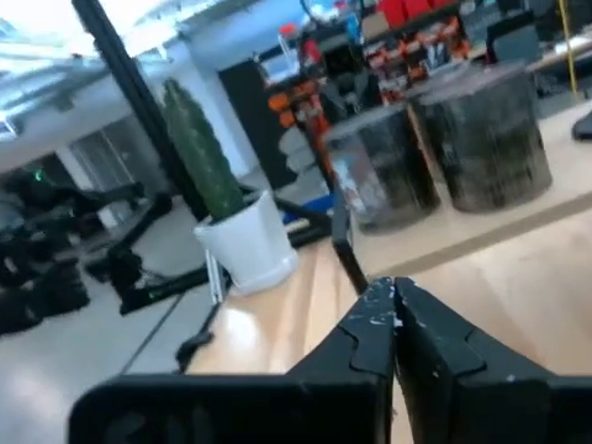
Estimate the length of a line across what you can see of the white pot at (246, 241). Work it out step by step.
Physical size: about 14.1 cm
Edge pixels: (233, 215), (268, 287)
Size in pixels = sqrt((268 - 233)^2 + (287 - 215)^2) = 80 px
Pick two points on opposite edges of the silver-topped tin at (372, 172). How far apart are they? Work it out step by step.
Physical size: about 7.0 cm
Edge pixels: (339, 185), (422, 155)
Size in pixels = sqrt((422 - 339)^2 + (185 - 155)^2) = 88 px
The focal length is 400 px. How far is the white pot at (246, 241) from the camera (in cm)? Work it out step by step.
Distance from the camera = focal length * physical size / size in pixels = 400 * 14.1 / 80 = 70.5 cm
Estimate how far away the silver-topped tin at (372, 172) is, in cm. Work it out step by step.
Distance from the camera = focal length * physical size / size in pixels = 400 * 7.0 / 88 = 31.8 cm
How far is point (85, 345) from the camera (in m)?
2.97
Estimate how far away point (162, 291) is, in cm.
87.8
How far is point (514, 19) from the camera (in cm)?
207.7
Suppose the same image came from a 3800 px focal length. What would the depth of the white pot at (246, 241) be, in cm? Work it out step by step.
Distance from the camera = focal length * physical size / size in pixels = 3800 * 14.1 / 80 = 669.8 cm
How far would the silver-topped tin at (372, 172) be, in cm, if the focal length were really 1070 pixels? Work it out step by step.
Distance from the camera = focal length * physical size / size in pixels = 1070 * 7.0 / 88 = 85.1 cm
